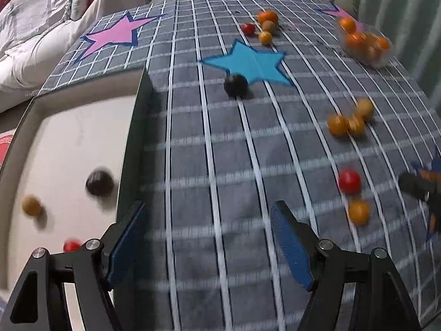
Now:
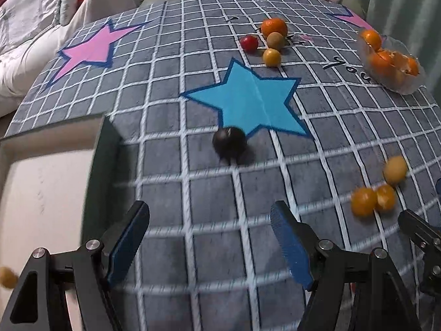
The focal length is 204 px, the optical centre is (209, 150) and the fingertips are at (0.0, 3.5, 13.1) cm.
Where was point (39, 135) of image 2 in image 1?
[80, 88]
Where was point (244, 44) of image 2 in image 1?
[244, 29]
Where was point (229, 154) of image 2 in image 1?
[235, 93]
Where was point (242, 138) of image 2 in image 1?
[244, 82]
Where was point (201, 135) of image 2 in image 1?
[214, 84]
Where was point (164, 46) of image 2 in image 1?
[181, 31]
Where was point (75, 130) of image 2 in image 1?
[117, 80]
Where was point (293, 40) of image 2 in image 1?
[283, 28]
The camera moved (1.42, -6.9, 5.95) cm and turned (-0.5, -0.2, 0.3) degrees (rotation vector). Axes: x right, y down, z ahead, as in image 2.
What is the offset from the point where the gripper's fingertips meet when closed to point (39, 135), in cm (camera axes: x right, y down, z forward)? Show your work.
Same point in image 1: (80, 88)
Lens distortion: too large to triangulate
Estimated depth: about 17.0 cm
Right of the camera: about -19.2 cm
Down from the camera: about -1.6 cm
From the fingertips = (right, down, depth) - fingertips = (-19.2, -1.6, 17.0) - (0.0, 3.5, 13.1) = (-19.2, -5.1, 3.9) cm
Is that point where the fingertips would close? no
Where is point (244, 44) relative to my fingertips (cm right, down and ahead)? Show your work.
Same point in image 1: (244, 29)
Lens distortion: too large to triangulate
Estimated depth: about 23.2 cm
Right of the camera: about 4.5 cm
Down from the camera: about -13.5 cm
From the fingertips = (right, down, depth) - fingertips = (4.5, -13.5, 23.2) - (0.0, 3.5, 13.1) = (4.5, -17.0, 10.1) cm
Is that point where the fingertips would close? no
